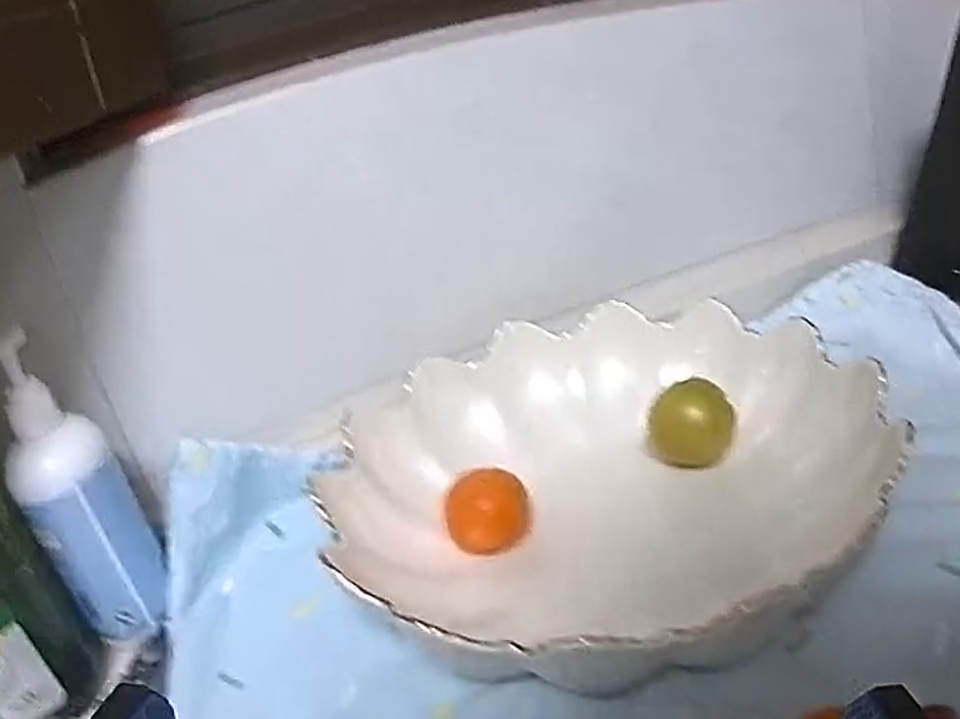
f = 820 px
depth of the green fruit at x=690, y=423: 42.6cm
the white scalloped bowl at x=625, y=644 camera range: 27.1cm
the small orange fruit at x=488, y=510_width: 4.5cm
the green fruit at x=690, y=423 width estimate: 4.9cm
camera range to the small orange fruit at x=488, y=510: 40.8cm
